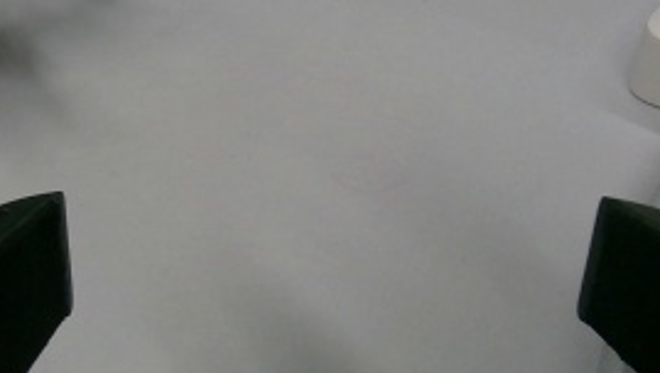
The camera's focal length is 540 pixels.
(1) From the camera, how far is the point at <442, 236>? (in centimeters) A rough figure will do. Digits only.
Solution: 18
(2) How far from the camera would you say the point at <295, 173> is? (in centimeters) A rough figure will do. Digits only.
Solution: 21
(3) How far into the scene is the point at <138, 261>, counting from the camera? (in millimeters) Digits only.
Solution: 201
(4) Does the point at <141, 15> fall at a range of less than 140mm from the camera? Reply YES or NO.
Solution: NO
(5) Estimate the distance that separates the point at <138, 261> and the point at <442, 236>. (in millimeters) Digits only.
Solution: 113
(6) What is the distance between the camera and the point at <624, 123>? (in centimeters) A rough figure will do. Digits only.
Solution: 20
